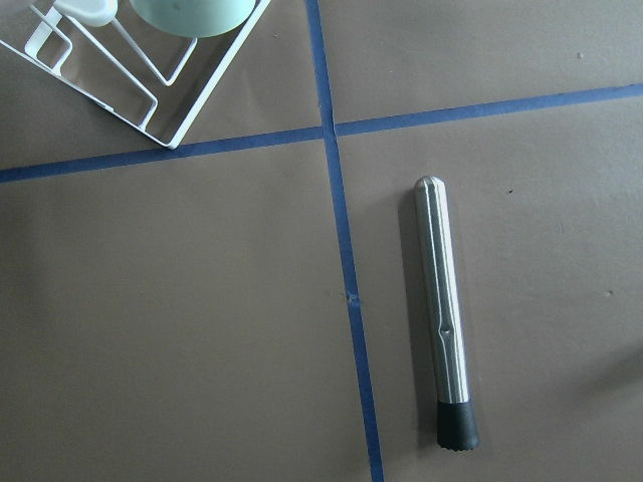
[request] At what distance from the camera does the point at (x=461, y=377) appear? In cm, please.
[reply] 35 cm.
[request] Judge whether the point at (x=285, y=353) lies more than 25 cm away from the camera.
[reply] Yep.
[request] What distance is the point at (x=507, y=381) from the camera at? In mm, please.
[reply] 374 mm.
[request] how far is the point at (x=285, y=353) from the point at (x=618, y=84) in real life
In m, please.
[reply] 0.34 m.
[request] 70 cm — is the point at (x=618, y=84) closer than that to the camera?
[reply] Yep.
